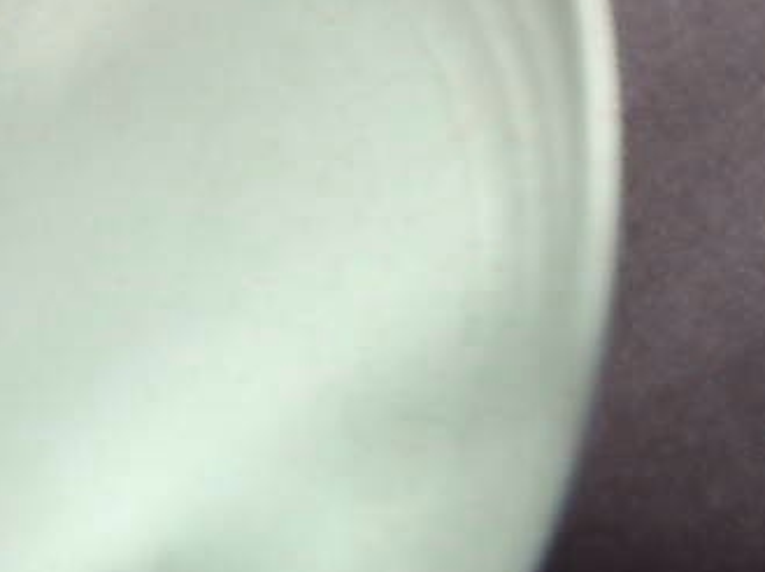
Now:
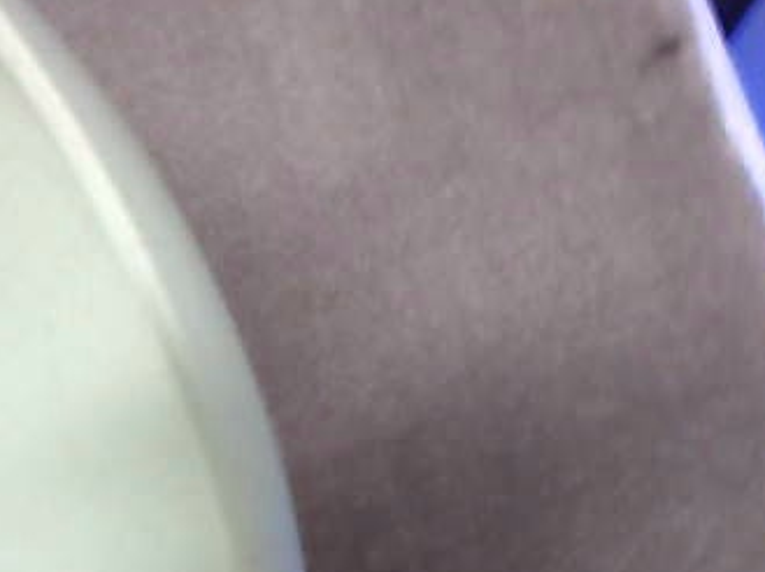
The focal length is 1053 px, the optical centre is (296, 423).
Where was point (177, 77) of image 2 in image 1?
hidden
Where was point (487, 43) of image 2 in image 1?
out of view
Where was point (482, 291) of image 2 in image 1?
out of view
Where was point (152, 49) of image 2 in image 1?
hidden
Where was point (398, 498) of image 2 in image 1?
[739, 430]
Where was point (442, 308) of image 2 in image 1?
out of view
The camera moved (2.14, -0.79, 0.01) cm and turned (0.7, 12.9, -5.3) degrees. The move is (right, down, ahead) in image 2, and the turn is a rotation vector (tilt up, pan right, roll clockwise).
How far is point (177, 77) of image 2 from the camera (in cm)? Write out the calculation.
Same point in image 1: hidden, so can't triangulate
Depth ≈ 34.6 cm
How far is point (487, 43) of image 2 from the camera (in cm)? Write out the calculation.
Same point in image 1: out of view, so can't triangulate
Depth ≈ 28.3 cm
